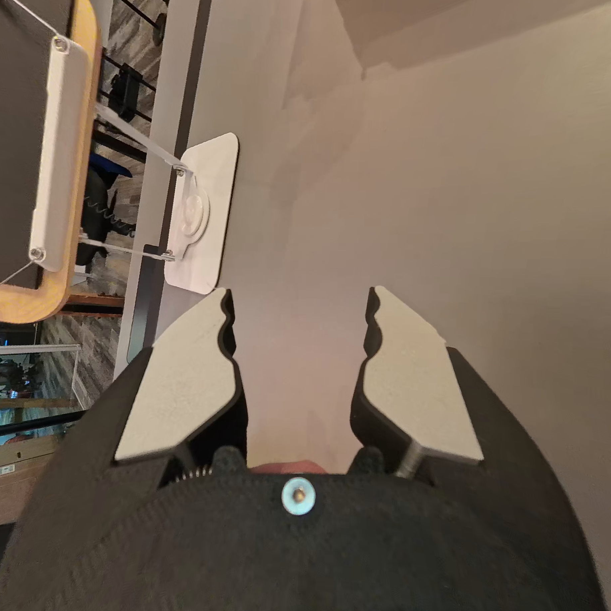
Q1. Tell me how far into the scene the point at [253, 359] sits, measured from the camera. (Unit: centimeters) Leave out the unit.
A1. 31.6

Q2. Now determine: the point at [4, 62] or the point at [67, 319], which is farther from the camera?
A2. point at [67, 319]

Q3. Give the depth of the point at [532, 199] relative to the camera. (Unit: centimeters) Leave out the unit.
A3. 16.8

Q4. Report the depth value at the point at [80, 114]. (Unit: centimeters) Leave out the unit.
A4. 26.2

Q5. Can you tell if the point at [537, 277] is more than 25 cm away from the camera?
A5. no

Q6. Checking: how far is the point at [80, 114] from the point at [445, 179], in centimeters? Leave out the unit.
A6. 34.1

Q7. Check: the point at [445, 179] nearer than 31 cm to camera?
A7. yes

